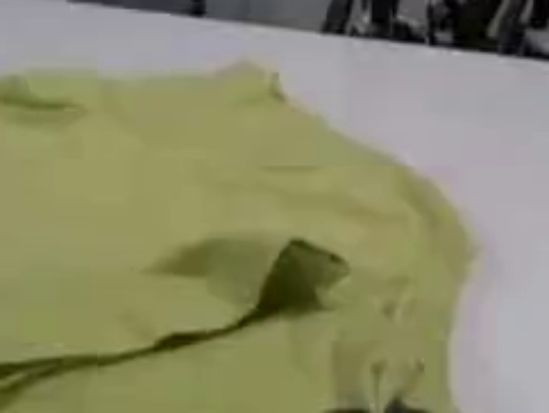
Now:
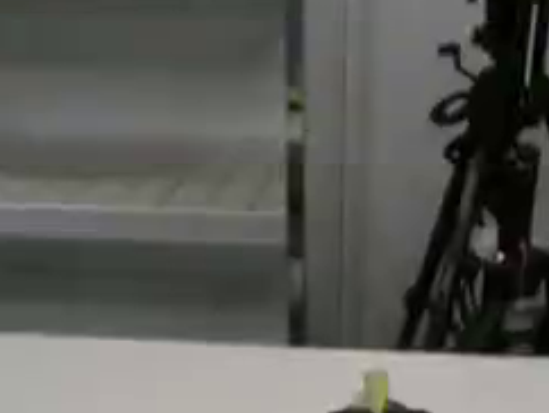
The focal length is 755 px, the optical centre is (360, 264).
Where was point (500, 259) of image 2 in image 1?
[374, 30]
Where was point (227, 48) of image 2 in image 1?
out of view
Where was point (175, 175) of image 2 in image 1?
out of view
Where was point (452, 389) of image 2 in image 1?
[283, 45]
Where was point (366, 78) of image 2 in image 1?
out of view
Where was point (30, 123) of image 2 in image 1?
out of view
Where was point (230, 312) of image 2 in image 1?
hidden
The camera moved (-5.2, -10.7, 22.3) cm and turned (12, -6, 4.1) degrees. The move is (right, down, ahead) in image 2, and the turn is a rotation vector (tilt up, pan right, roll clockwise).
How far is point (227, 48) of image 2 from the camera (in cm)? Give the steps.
In image 1: out of view, so can't triangulate
Depth by eye ~ 118.1 cm
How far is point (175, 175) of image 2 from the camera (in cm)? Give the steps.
In image 1: out of view, so can't triangulate
Depth by eye ~ 103.5 cm
